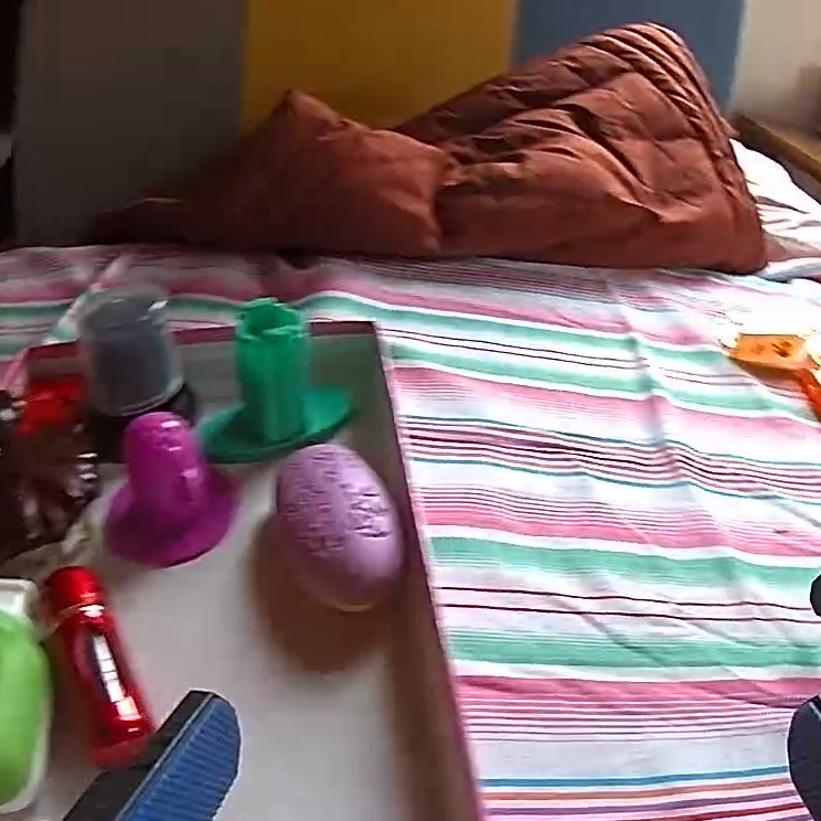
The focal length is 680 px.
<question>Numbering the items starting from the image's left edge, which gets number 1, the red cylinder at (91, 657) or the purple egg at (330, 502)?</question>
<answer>the red cylinder</answer>
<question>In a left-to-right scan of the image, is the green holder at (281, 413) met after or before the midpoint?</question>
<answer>before</answer>
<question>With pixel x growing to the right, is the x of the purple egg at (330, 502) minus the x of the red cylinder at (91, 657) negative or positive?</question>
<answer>positive</answer>
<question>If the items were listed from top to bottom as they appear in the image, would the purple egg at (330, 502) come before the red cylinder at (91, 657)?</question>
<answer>yes</answer>
